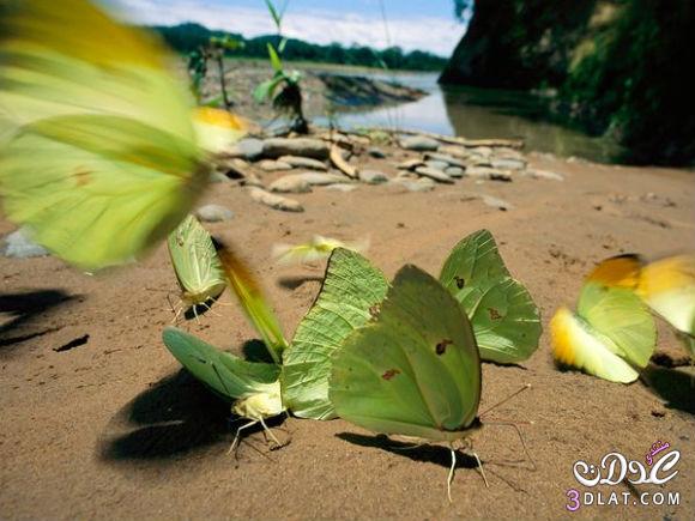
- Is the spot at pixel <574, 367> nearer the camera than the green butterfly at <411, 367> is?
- no
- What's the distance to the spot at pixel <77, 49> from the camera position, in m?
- The spot at pixel <77, 49> sits about 0.135 m away.
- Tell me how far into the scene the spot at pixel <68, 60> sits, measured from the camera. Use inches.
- 5.4 in.
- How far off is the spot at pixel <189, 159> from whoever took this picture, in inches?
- I'd say 5.5 in.
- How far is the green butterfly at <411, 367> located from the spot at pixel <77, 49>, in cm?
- 9.1 cm or so.
